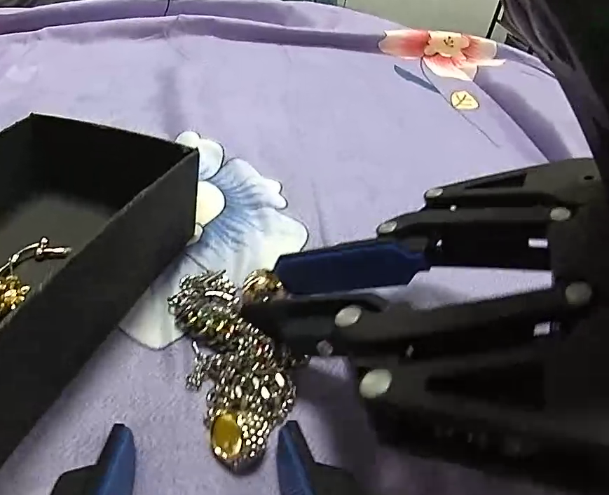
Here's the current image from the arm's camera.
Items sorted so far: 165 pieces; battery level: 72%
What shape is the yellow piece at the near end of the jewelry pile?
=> Oval
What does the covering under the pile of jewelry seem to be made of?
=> It seems to be made of soft fabric.
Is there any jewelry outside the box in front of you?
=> Yes, a pile of jewelry is lying outside the box.
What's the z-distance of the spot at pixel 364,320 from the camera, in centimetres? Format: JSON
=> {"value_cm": 10.9}
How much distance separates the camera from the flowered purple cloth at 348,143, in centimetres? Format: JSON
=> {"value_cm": 27.2}
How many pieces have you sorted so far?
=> I have sorted 165 pieces so far.
